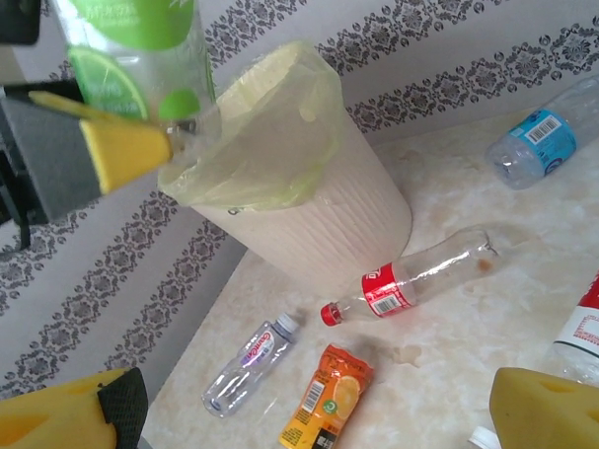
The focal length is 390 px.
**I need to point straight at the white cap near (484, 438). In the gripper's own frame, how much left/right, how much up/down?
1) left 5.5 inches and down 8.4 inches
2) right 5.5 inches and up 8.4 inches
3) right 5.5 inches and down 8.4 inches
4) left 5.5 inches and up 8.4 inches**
3)

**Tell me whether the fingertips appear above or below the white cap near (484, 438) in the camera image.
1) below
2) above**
2)

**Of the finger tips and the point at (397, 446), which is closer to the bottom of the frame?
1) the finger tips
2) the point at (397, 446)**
2)

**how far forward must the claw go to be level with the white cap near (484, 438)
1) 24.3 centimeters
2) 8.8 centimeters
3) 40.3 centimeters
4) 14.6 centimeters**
4)

